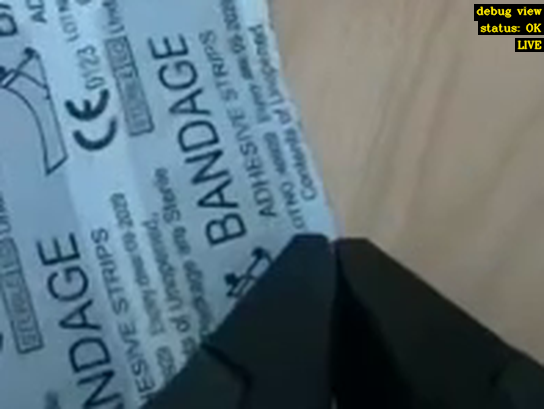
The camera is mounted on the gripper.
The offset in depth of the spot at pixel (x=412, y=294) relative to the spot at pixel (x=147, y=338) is -2 cm.
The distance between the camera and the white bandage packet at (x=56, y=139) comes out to 12 cm.
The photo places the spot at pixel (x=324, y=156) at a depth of 12 cm.
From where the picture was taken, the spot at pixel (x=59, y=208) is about 12 cm away.
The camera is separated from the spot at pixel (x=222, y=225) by 11 cm.
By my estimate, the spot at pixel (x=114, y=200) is 12 cm from the camera.
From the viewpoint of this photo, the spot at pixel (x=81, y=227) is 11 cm away.
